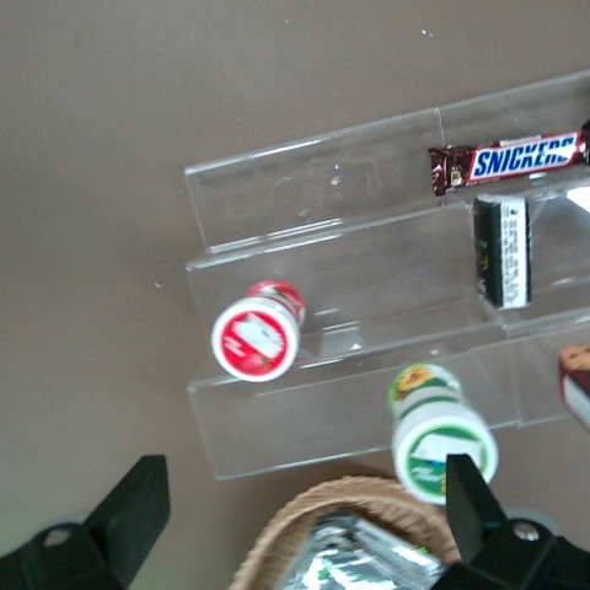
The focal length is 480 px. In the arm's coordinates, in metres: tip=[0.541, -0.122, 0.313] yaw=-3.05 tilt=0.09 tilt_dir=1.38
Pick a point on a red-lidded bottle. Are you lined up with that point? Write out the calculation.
Red-lidded bottle: pixel (257, 333)
Going straight down, the gripper lands at: (338, 280)
Offset right in the image ≈ -0.048 m
Offset up in the image ≈ -0.004 m
Image right, in the arm's axes = (cos(yaw), sin(yaw)) = (cos(-3.05), sin(-3.05)) = (-0.996, -0.091)
Image up, in the arm's axes = (-sin(yaw), cos(yaw)) = (0.091, -0.996)
Move = offset right × image right + offset up × image up = -0.048 × (-0.996, -0.091) + (-0.004) × (0.091, -0.996) = (0.047, 0.008) m
Target = tip + move = (0.541, -0.122) + (0.047, 0.008) = (0.588, -0.114) m
Distance to move = √(0.047² + 0.008²) = 0.048 m
Lined up (within 0.02 m)? 0.048 ≥ 0.02, so no
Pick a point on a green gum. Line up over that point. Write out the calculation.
Green gum: pixel (441, 438)
Going straight down, the gripper lands at: (338, 280)
Offset right in the image ≈ 0.062 m
Offset up in the image ≈ -0.046 m
Image right, in the arm's axes = (cos(yaw), sin(yaw)) = (cos(-3.05), sin(-3.05)) = (-0.996, -0.091)
Image up, in the arm's axes = (-sin(yaw), cos(yaw)) = (0.091, -0.996)
Move = offset right × image right + offset up × image up = 0.062 × (-0.996, -0.091) + (-0.046) × (0.091, -0.996) = (-0.066, 0.040) m
Target = tip + move = (0.541, -0.122) + (-0.066, 0.040) = (0.475, -0.082) m
Distance to move = √((-0.066)² + 0.040²) = 0.077 m
Already lined up (within 0.02 m)? 0.077 ≥ 0.02, so no
